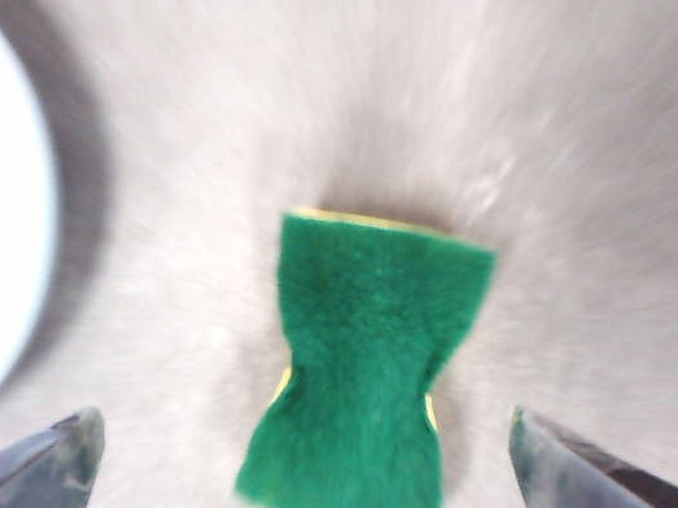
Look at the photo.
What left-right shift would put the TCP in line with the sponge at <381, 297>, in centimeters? 2.1 centimeters to the right.
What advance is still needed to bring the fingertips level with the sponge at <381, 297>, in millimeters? Approx. 46 millimeters.
